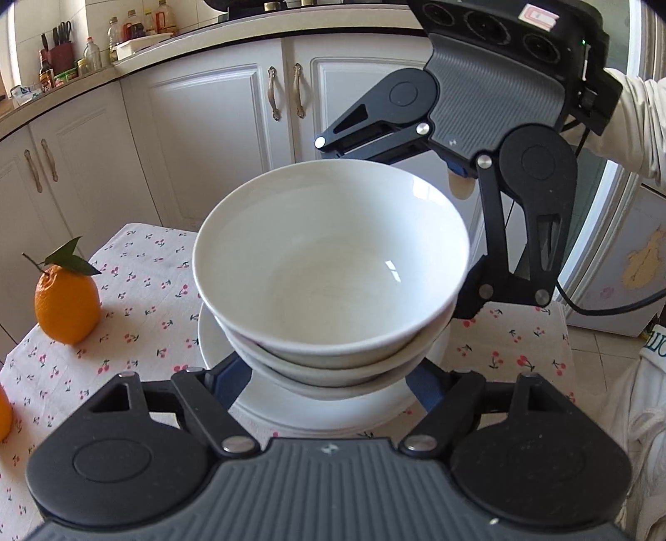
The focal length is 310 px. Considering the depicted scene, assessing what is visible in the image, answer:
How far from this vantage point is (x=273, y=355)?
3.61 inches

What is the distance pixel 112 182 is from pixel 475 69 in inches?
43.98

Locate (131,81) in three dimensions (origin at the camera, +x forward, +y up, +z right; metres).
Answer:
(0.704, 0.650, -0.650)

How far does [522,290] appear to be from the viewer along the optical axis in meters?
0.123

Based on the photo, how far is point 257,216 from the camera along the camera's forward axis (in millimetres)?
146

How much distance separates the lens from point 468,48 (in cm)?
11.8

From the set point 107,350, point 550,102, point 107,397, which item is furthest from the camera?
point 107,350

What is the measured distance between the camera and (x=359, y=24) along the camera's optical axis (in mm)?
461

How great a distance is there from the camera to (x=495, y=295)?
5.13 inches

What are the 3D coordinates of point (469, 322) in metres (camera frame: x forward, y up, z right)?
(0.259, -0.039, 0.127)

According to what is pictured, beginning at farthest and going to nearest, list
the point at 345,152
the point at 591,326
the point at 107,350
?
the point at 591,326 → the point at 107,350 → the point at 345,152

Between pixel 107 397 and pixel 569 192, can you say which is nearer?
pixel 107 397

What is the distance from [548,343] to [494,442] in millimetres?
243

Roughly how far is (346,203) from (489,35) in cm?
11.7

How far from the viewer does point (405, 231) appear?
0.147m

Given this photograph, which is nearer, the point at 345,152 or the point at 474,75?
the point at 474,75

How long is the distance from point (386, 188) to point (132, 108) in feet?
3.578

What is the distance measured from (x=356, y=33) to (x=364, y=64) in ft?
0.258

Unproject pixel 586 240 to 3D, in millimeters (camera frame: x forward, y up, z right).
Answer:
(429, 74, 479)

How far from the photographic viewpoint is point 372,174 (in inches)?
5.86

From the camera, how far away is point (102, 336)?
10.03 inches

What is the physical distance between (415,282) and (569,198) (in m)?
0.086
